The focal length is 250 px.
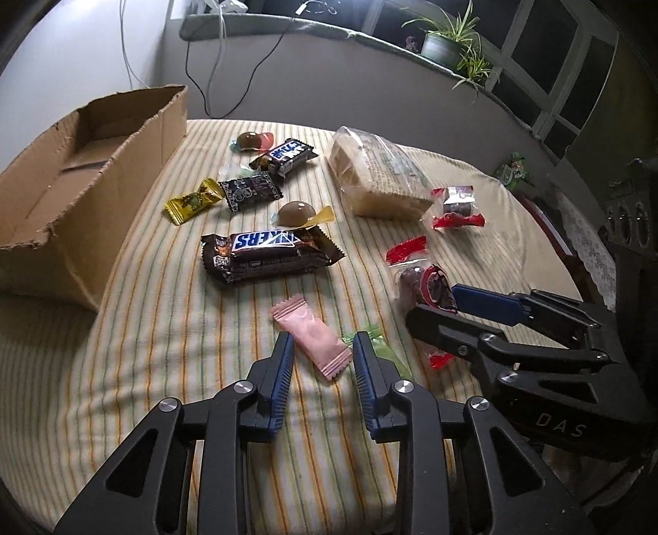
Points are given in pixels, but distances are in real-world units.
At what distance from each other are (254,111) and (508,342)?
27.40 inches

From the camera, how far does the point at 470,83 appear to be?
523mm

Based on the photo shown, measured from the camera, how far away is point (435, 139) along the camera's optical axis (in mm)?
686

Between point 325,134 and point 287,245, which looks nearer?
point 287,245

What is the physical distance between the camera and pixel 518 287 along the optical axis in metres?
0.218

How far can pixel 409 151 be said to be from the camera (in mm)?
359

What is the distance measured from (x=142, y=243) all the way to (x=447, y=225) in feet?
0.874

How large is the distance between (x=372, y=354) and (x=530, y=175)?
3.588 ft

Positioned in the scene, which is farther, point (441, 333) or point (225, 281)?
point (225, 281)

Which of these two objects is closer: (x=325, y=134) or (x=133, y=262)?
(x=133, y=262)

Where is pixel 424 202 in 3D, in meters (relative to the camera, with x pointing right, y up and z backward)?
(0.088, 0.060, -0.216)

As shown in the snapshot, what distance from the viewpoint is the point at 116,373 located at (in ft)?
0.275

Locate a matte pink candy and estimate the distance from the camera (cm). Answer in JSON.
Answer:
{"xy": [311, 338], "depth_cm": 12.6}

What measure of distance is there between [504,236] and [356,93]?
0.523 m

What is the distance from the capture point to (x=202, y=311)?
4.78 inches

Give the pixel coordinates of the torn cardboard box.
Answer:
[81, 173]

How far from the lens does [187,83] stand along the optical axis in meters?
0.435

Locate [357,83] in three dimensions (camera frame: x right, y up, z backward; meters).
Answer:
(0.076, 0.478, -0.531)

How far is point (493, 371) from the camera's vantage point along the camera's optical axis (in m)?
0.074
